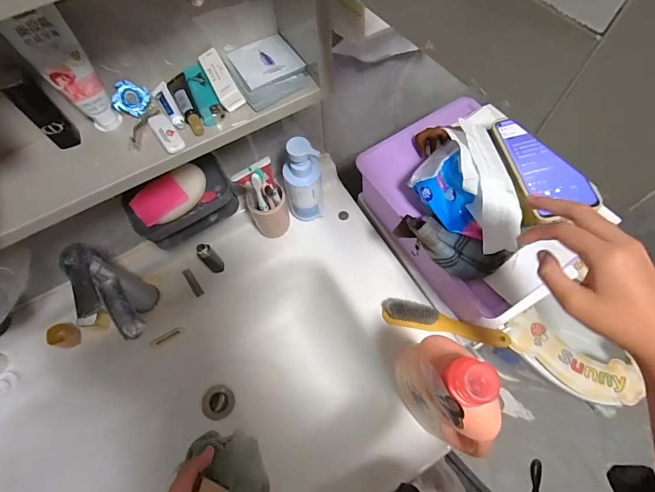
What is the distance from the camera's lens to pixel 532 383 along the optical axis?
1221 millimetres

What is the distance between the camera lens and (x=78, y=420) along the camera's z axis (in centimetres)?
58.4

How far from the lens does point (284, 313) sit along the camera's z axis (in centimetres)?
68.6

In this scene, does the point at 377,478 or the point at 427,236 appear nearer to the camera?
the point at 427,236

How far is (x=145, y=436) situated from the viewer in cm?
61.0

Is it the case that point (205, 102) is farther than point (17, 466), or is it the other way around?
point (17, 466)

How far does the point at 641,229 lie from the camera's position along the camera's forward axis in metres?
1.193

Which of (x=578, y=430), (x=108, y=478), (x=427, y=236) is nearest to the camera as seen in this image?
(x=427, y=236)

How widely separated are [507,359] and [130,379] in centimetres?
111.2

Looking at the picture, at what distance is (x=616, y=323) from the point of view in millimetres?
268

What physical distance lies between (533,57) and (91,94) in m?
0.353

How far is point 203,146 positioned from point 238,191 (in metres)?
0.197

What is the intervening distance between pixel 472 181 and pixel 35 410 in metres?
0.721

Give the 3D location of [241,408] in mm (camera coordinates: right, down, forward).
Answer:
(-159, 301, 679)

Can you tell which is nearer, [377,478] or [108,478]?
[377,478]

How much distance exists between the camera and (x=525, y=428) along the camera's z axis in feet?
4.046

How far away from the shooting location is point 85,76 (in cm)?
32.5

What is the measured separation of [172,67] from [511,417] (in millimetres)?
1408

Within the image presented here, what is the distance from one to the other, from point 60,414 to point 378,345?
1.677 feet

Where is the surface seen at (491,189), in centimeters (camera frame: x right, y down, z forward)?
(20.2, -7.0, 45.3)

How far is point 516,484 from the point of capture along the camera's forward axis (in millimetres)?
1196

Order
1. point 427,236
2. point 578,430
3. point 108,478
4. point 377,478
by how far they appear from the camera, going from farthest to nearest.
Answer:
1. point 578,430
2. point 108,478
3. point 377,478
4. point 427,236

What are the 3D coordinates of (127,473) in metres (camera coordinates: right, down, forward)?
(-0.317, 0.360, 0.582)
